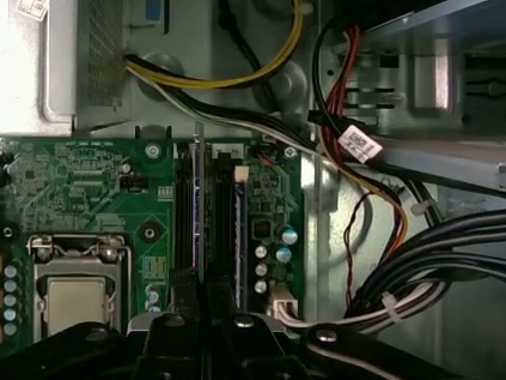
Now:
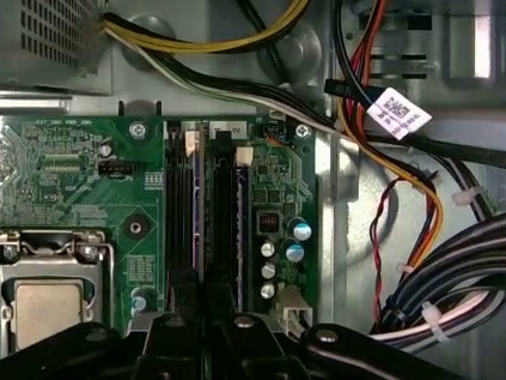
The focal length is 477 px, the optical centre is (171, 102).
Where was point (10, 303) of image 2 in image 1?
[43, 297]
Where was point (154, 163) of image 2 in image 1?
[166, 179]
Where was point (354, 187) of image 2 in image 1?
[334, 200]
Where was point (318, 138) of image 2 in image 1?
[304, 158]
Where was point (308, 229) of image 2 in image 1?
[294, 235]
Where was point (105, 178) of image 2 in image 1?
[125, 191]
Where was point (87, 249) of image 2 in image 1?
[109, 251]
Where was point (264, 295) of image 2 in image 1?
[258, 290]
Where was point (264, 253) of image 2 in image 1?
[258, 255]
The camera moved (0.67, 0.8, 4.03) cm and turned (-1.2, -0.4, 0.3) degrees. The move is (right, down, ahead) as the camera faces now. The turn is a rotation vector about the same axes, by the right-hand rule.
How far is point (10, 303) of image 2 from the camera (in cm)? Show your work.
Match in image 1: (43, 297)
Lens distortion: small
With the camera's turn undone = (43, 297) rotated by (1.2, 0.4, -0.3) degrees = (49, 286)
Parallax in x = 49 - 10 = 39 px
Pixels from centre = 49 - 171 = -122 px
Depth = (focal length · move right - pixels from centre · move ahead) / parallax = (477 · 0.67 - (-122) · 4.03) / 39 = (319.59 - (-491.66)) / 39 = 811.25 / 39 = 20.8 cm
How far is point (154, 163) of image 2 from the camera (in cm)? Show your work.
Match in image 1: (166, 179)
Lens distortion: small
With the camera's turn undone = (166, 179) rotated by (1.2, 0.4, -0.3) degrees = (170, 169)
Parallax in x = 170 - 154 = 16 px
Pixels from centre = 170 - 171 = -1 px
Depth = (focal length · move right - pixels from centre · move ahead) / parallax = (477 · 0.67 - (-1) · 4.03) / 16 = (319.59 - (-4.03)) / 16 = 323.62 / 16 = 20.2 cm
